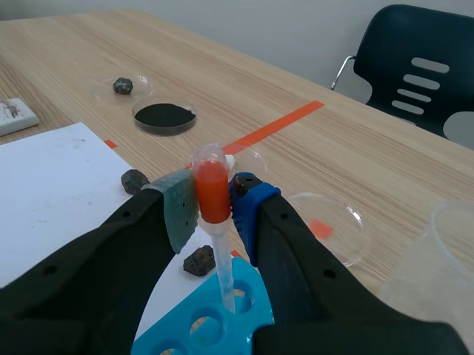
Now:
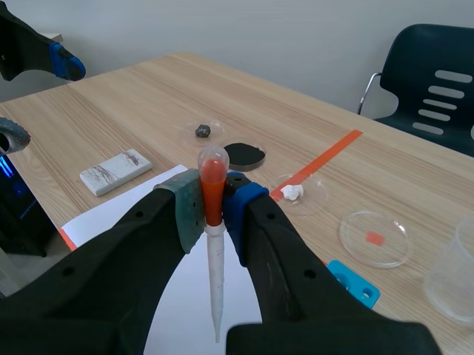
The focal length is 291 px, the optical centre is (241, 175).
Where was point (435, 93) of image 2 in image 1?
[410, 83]
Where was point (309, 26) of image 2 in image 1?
out of view
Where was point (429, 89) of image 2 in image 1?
[405, 78]
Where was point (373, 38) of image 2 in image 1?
[349, 18]
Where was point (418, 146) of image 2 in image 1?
[387, 124]
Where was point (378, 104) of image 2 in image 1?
[351, 91]
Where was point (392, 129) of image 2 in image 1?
[361, 104]
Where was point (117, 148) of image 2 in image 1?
[1, 96]
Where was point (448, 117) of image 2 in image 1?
[422, 111]
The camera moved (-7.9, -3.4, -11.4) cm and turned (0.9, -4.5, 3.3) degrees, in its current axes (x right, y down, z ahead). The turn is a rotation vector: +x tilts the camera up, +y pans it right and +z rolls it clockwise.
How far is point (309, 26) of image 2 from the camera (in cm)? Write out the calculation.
Same point in image 1: out of view, so can't triangulate
Depth ≈ 108.4 cm
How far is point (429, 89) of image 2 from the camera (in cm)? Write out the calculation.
Same point in image 1: (405, 78)
Lens distortion: small
Without the rotation = (405, 78) rotated by (-0.9, 4.5, -3.3) degrees = (429, 68)
Disparity in y = 68 − 89 = -21 px
Pixels from centre = 68 − 175 = -107 px
Depth = (focal length × move down − pixels from centre × move ahead) ÷ disparity = (291 × (-3.4) − (-107) × (-11.4)) ÷ (-21) = (-989.4 − 1219.8) ÷ (-21) = -2209.2 ÷ (-21) = 105.2 cm
